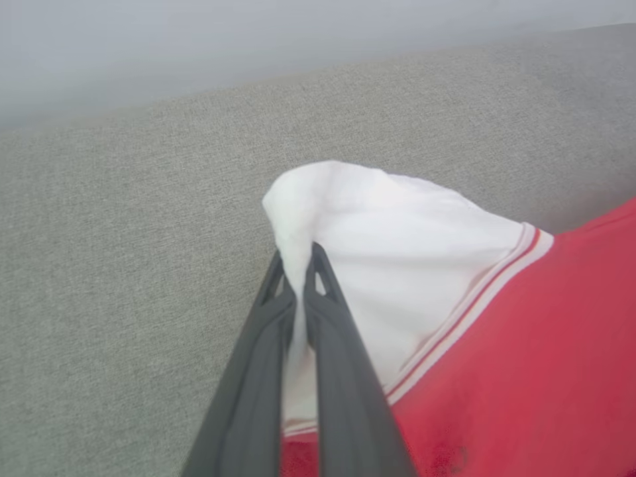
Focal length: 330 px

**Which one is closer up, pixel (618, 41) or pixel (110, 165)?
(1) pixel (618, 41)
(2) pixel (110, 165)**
(2)

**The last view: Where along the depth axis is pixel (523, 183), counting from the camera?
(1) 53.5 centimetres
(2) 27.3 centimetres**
(2)

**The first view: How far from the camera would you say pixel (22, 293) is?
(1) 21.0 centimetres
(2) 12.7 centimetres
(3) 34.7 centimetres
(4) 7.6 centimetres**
(1)

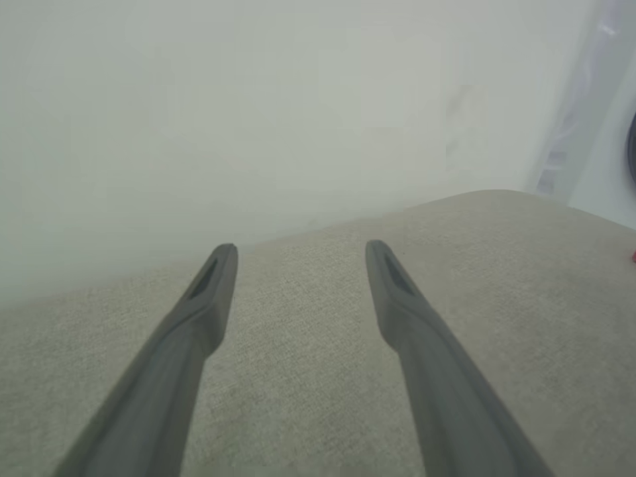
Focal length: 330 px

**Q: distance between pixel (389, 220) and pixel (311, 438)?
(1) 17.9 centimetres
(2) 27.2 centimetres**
(2)

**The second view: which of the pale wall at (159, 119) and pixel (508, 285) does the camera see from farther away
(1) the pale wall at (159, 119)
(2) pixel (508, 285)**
(1)

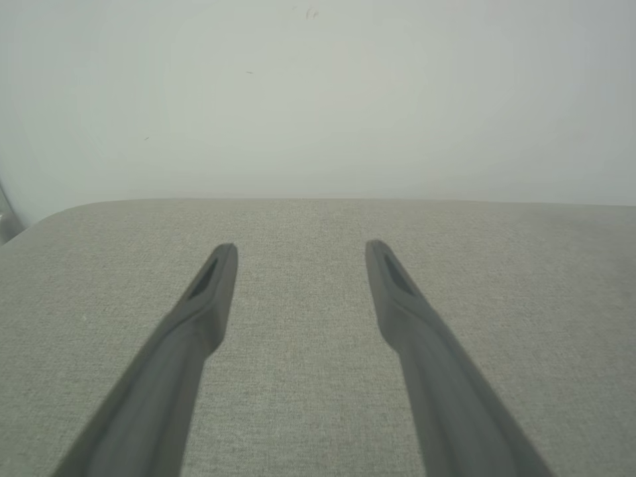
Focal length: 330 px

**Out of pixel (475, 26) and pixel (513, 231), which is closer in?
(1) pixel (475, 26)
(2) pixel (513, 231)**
(2)

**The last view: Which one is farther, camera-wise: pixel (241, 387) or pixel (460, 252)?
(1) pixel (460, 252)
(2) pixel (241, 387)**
(1)

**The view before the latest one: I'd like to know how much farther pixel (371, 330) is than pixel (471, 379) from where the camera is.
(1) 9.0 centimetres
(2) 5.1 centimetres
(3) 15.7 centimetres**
(3)

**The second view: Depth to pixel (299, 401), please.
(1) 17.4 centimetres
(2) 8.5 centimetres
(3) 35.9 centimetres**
(1)

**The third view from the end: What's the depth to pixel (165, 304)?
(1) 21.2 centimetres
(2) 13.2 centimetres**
(1)

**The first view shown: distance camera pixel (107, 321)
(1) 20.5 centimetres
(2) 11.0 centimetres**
(1)

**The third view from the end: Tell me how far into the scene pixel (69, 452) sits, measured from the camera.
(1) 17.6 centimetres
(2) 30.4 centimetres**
(1)

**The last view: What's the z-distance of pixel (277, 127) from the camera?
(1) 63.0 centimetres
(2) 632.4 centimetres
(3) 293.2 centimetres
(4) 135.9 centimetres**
(1)

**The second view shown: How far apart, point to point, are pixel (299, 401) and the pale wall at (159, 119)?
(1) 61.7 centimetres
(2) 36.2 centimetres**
(2)

